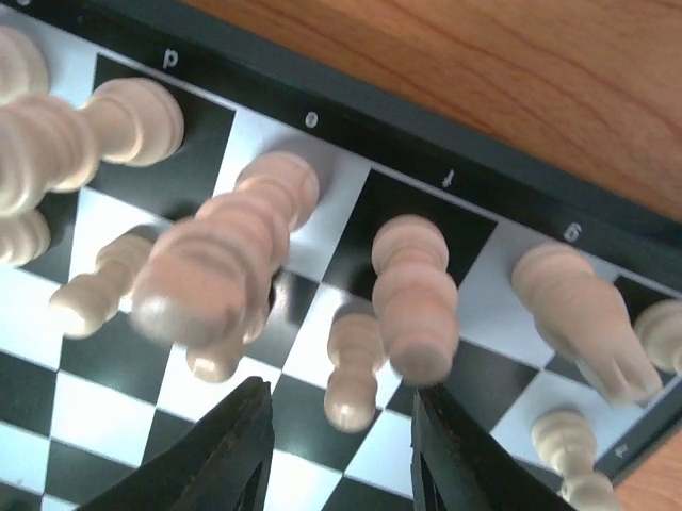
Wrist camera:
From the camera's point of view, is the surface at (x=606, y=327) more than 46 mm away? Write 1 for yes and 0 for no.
1
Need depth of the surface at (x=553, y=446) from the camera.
110 mm.
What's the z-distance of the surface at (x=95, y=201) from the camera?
102 mm.
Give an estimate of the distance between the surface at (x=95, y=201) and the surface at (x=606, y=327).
112 mm.
